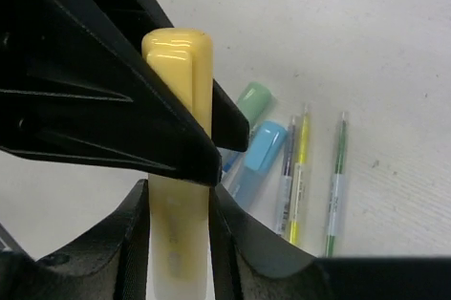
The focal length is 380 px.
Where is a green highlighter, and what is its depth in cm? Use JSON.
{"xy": [256, 98], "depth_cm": 33.6}
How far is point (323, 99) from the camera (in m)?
0.323
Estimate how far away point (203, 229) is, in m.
0.139
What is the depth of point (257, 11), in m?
0.373
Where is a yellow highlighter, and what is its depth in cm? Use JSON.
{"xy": [178, 53], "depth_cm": 11.3}
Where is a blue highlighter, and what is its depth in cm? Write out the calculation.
Position in the image: (270, 136)
Endpoints: (244, 158), (268, 170)
Size in the image = √((268 - 244)² + (170 - 158)²) = 27 px
Actual size ≈ 2.3 cm
Depth = focal length × actual size / size in the image = 380 × 2.3 / 27 = 32.4 cm
